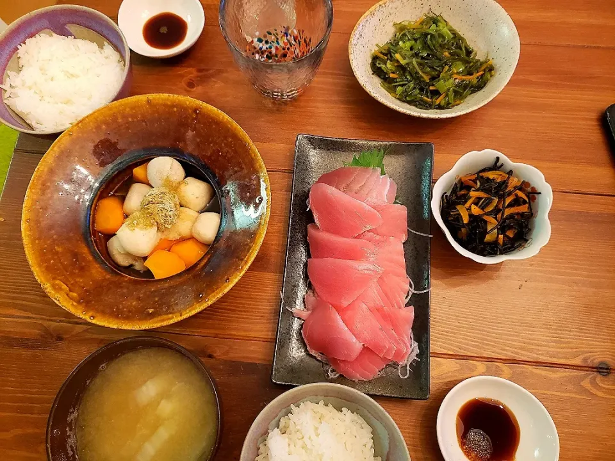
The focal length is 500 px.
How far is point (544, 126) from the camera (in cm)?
47.2
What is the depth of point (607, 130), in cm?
46.8
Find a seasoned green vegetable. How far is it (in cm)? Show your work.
Location: (430, 64)
Endpoints: (373, 52), (492, 75)
Apparent span = √((492 − 373)² + (75 − 52)²) = 121 px
Actual span ≈ 11.6 cm
Depth = focal length × actual span ÷ apparent span = 500 × 11.6 ÷ 121 = 47.9 cm
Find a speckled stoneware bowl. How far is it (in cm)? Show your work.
Location: (110, 157)
Endpoints: (37, 276), (250, 140)
Apparent span = √((250 − 37)² + (276 − 140)²) = 253 px
Actual span ≈ 18.7 cm
Depth = focal length × actual span ÷ apparent span = 500 × 18.7 ÷ 253 = 37.0 cm
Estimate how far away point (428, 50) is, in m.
0.485
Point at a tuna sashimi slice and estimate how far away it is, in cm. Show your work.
Location: (362, 184)
Endpoints: (322, 175), (396, 191)
Apparent span = √((396 − 322)² + (191 − 175)²) = 76 px
Actual span ≈ 6.6 cm
Depth = focal length × actual span ÷ apparent span = 500 × 6.6 ÷ 76 = 43.4 cm
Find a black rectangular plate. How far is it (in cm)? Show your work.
Location: (416, 251)
Endpoints: (343, 382), (368, 142)
Apparent span = √((368 − 343)² + (382 − 142)²) = 241 px
Actual span ≈ 20.8 cm
Depth = focal length × actual span ÷ apparent span = 500 × 20.8 ÷ 241 = 43.2 cm
